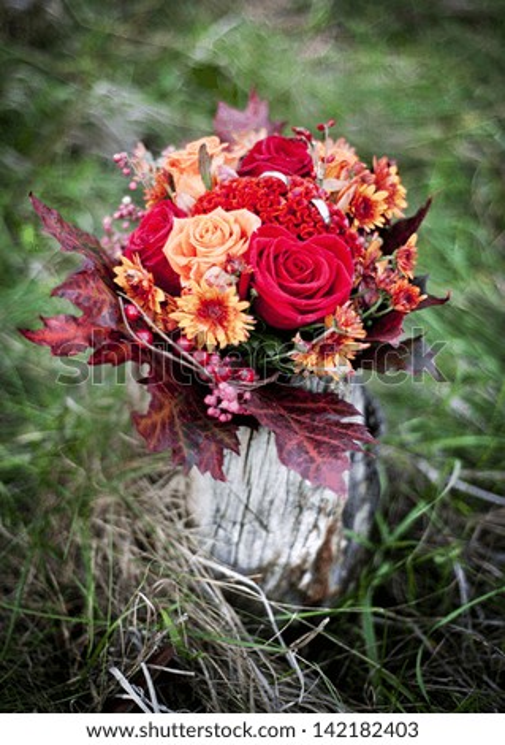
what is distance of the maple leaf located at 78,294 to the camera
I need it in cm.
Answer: 67
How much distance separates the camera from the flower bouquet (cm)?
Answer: 67
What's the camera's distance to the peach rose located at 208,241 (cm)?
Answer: 66
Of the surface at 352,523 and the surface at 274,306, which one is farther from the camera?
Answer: surface at 352,523
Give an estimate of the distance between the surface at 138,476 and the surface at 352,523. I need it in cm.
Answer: 19
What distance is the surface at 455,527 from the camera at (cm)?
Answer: 95
